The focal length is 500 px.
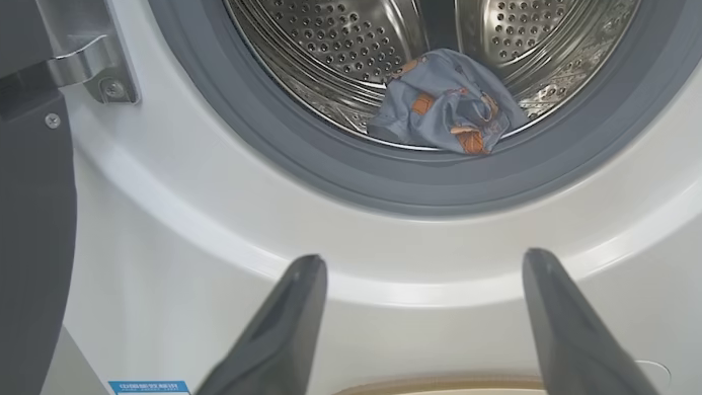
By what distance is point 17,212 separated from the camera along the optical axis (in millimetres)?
245

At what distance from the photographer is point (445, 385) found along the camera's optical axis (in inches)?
16.86

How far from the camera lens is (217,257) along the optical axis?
1.171 feet

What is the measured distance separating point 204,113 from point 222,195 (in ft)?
0.196

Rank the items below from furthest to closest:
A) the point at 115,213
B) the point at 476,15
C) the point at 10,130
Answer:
the point at 476,15 > the point at 115,213 > the point at 10,130

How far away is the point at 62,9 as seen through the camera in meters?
0.255

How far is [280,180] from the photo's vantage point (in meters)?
0.338

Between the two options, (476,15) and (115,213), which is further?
(476,15)

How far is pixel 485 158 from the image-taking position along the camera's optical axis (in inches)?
13.60

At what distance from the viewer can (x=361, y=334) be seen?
0.405 metres

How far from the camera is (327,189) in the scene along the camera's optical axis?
0.342 metres

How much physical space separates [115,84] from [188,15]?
0.059 metres

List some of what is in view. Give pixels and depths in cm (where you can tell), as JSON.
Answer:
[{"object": "washing machine", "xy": [174, 228], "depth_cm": 34.3}, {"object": "clothes", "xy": [447, 102]}]

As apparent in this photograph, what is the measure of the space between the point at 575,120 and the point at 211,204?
0.250 m

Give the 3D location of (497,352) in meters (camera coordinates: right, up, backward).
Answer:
(0.125, -0.134, -0.416)

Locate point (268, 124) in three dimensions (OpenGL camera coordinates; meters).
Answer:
(-0.049, 0.044, -0.313)

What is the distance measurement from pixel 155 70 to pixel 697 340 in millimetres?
474

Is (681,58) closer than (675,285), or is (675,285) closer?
(681,58)
